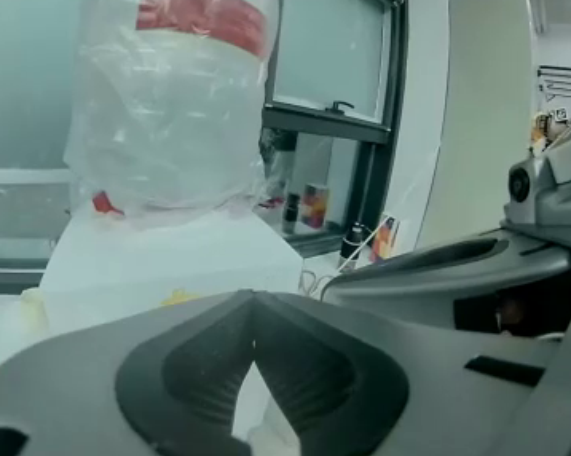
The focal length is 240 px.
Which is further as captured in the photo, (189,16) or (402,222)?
(402,222)

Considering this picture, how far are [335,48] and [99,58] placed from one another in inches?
44.35

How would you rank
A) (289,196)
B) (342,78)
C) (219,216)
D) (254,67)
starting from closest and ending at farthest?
(254,67) → (219,216) → (342,78) → (289,196)

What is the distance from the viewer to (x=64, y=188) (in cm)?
65.9

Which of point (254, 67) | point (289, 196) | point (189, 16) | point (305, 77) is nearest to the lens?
point (189, 16)

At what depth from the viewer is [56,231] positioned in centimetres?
70.9

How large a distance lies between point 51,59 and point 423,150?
1.65m

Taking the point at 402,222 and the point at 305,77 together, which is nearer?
the point at 305,77

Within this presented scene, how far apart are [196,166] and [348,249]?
1003mm

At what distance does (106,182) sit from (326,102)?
3.395 ft

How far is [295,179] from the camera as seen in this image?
1551 millimetres

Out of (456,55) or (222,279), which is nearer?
(222,279)

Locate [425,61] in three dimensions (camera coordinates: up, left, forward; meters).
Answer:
(0.867, -0.810, 1.058)

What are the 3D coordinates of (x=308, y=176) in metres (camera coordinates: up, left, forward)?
(0.345, -0.160, 1.603)

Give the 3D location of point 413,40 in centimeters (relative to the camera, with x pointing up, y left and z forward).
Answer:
(102.2, -78.7, 106.4)

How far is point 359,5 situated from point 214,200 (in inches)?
53.62

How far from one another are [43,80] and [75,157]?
62.8 centimetres

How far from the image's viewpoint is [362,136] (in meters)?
1.19

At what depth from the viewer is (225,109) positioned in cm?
22.5

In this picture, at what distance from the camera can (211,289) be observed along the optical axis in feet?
0.81

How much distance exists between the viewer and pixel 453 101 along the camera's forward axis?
39.71 inches

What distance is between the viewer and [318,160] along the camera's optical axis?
1585 mm

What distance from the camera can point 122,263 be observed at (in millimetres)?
216
